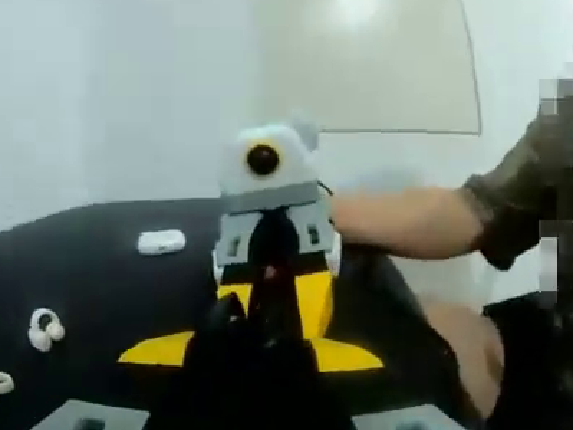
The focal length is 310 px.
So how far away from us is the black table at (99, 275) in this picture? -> 26.4 cm
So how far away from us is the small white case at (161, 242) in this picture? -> 33.3 cm
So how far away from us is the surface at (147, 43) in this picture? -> 63.5 cm
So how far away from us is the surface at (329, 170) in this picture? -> 70.6 cm
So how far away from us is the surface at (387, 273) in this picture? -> 26.3 cm
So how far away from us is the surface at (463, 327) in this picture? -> 26.8 cm
